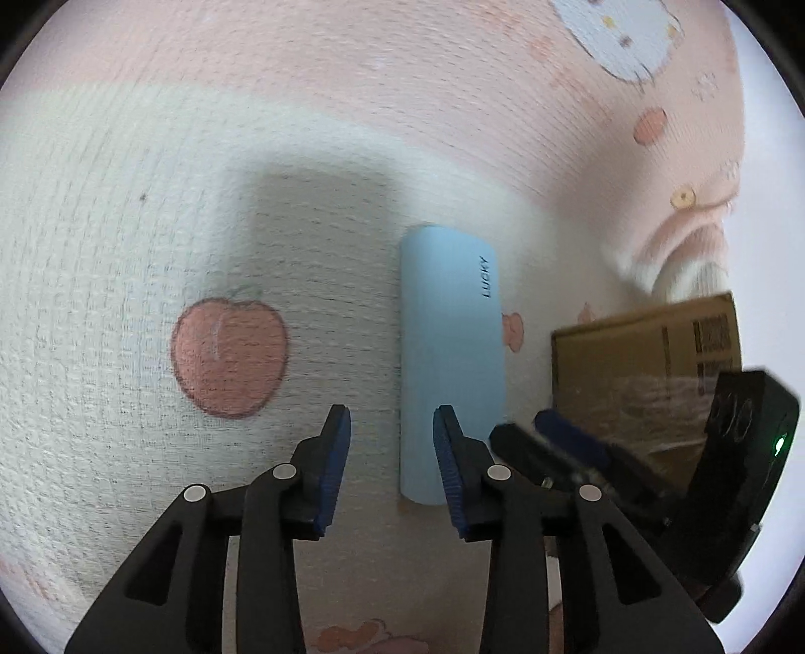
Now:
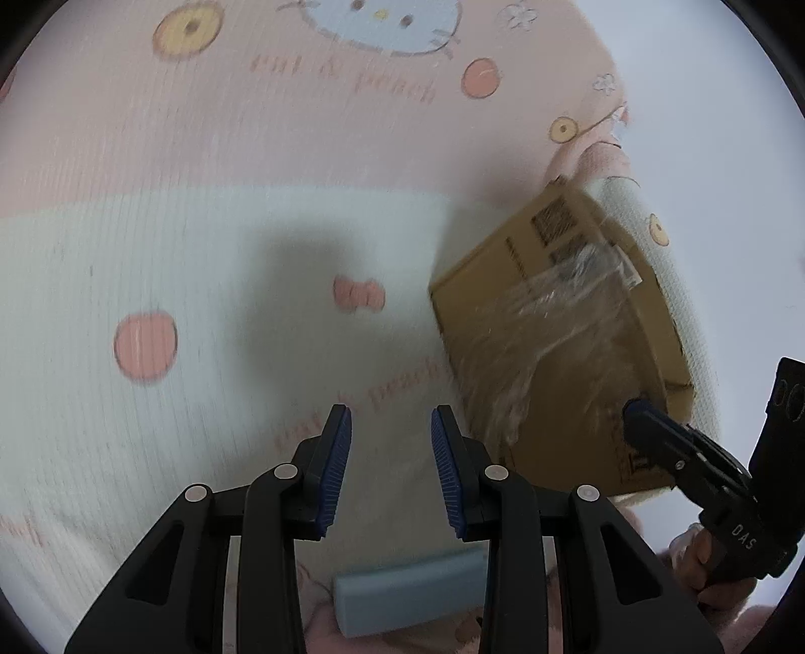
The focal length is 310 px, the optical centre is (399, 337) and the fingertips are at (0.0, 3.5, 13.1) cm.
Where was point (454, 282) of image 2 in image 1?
[589, 339]
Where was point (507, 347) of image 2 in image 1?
[625, 429]
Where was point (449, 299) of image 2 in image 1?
[576, 353]
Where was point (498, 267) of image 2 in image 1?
[646, 350]
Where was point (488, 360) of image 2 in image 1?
[601, 432]
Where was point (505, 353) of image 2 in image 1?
[621, 433]
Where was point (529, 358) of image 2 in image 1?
[642, 447]
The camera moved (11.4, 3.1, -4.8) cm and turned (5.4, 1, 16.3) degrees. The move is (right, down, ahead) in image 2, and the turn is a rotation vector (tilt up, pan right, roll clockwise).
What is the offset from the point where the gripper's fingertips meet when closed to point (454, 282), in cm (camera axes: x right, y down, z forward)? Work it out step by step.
Same point in image 1: (589, 339)
Lens distortion: too large to triangulate
Estimated depth ~ 29.7 cm
Right of the camera ~ 5.4 cm
Down from the camera ~ -5.4 cm
From the fingertips = (right, down, depth) - fingertips = (5.4, -5.4, 29.7) - (0.0, 3.5, 13.1) = (5.4, -8.9, 16.6) cm
If I closed now, would that point be between the fingertips? no
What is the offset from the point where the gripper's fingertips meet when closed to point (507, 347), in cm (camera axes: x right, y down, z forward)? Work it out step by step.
Same point in image 1: (625, 429)
Lens distortion: too large to triangulate
Estimated depth ~ 25.0 cm
Right of the camera ~ 9.1 cm
Down from the camera ~ 0.8 cm
From the fingertips = (right, down, depth) - fingertips = (9.1, 0.8, 25.0) - (0.0, 3.5, 13.1) = (9.1, -2.7, 11.9) cm
If I closed now, would that point be between the fingertips? no
